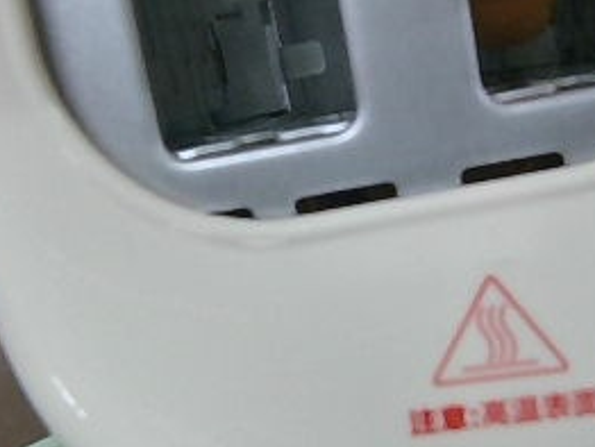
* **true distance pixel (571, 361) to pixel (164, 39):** 7.0 centimetres
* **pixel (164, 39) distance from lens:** 14.6 centimetres
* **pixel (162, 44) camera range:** 14.5 centimetres
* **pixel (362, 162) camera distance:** 13.6 centimetres
